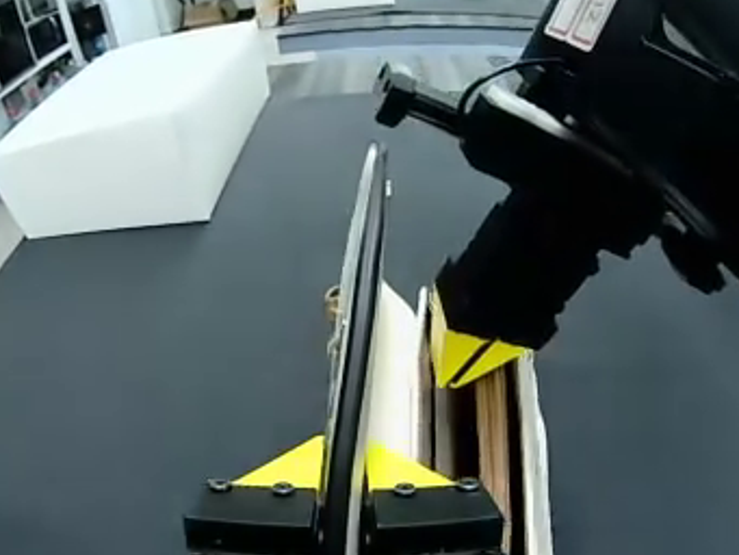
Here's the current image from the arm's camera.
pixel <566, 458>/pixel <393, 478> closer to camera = pixel <393, 478>
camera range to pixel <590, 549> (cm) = 24
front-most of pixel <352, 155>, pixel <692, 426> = pixel <692, 426>
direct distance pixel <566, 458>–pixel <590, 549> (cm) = 7
